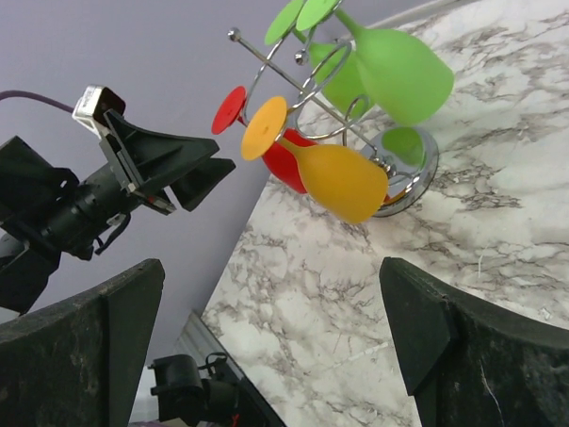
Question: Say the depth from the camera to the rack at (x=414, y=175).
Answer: ~19.8in

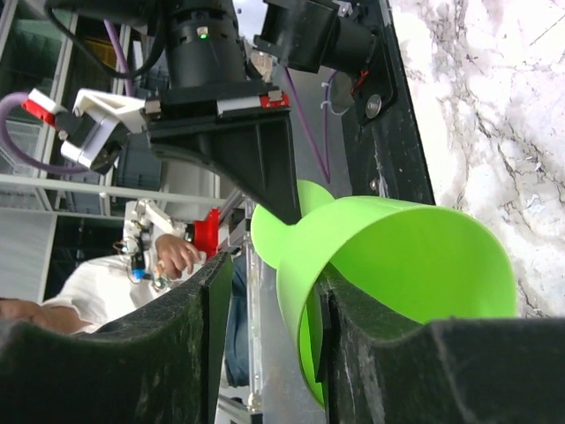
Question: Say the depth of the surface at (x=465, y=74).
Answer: ~12.8in

